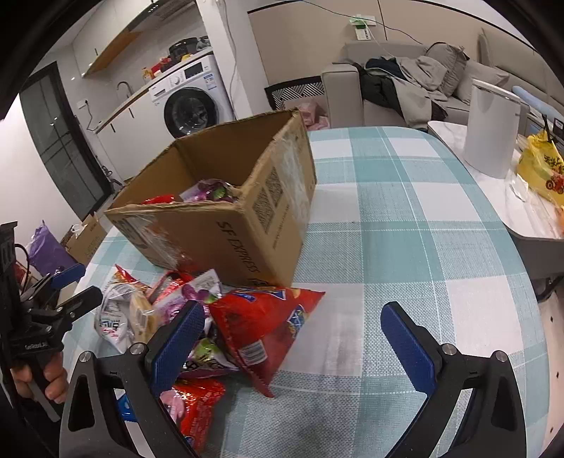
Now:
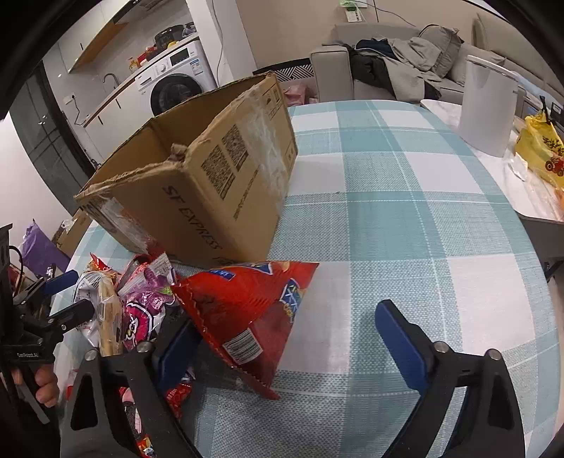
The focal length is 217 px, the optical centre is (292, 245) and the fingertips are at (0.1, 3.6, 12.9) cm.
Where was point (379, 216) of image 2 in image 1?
[389, 244]
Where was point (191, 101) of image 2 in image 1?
[218, 128]
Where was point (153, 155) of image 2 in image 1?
[179, 175]
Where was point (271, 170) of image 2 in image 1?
[298, 202]
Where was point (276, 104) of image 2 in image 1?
[301, 141]
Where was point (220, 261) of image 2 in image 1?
[255, 281]
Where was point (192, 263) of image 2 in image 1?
[227, 282]
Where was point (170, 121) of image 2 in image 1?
[195, 144]
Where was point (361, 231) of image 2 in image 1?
[373, 258]
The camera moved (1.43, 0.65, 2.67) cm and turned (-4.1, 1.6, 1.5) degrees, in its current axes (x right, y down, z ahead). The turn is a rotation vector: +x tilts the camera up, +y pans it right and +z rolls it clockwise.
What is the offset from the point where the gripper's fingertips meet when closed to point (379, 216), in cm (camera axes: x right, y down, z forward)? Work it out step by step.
Match in image 1: (389, 244)
Lens distortion: too large to triangulate
Depth ≈ 16.3 cm
Right of the camera ≈ 7.0 cm
Down from the camera ≈ -2.3 cm
Offset = (right, down, depth) - fingertips = (7.0, -2.3, 16.3) - (0.1, 3.6, 12.9) = (6.9, -5.9, 3.4) cm
Between the fingers? no
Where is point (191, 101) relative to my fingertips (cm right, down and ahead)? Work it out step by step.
Match in image 1: (218, 128)
Lens distortion: too large to triangulate
Depth ≈ 18.8 cm
Right of the camera ≈ -11.5 cm
Down from the camera ≈ -16.4 cm
Offset = (right, down, depth) - fingertips = (-11.5, -16.4, 18.8) - (0.1, 3.6, 12.9) = (-11.6, -20.0, 5.9) cm
Between the fingers? no
